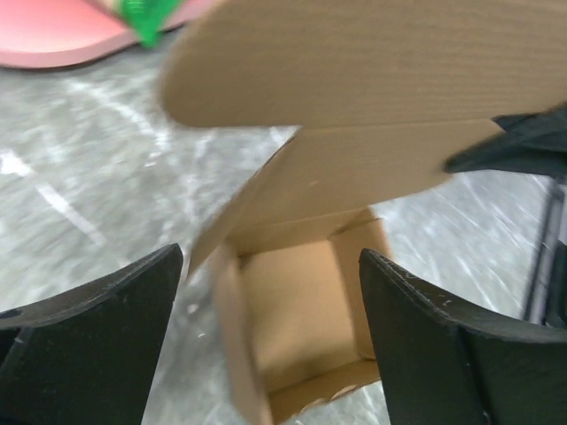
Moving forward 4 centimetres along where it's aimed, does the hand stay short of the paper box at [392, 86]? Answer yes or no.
No.
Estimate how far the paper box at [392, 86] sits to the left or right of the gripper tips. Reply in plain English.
The left/right gap between the gripper fingers and the paper box at [392, 86] measures 4.0 centimetres to the right.
